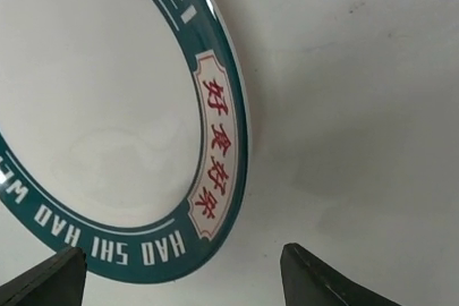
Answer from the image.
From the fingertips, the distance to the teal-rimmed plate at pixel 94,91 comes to 0.081 m.
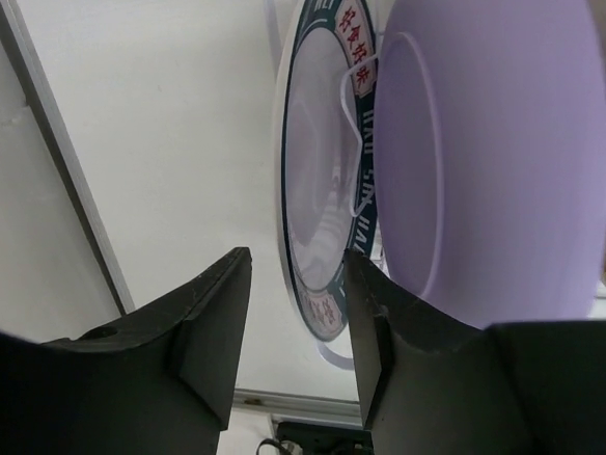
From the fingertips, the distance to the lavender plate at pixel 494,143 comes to 0.077 m.
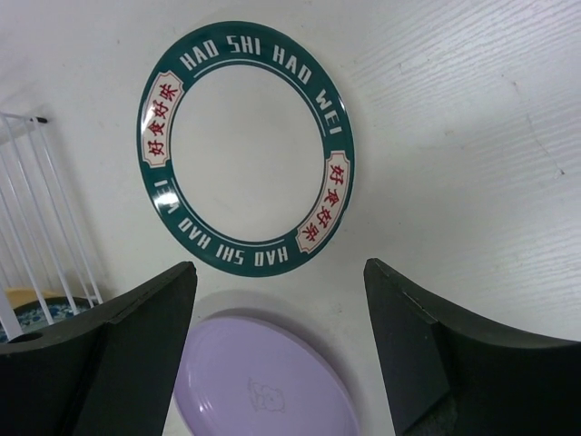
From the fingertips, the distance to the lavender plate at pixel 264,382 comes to 0.235 m.
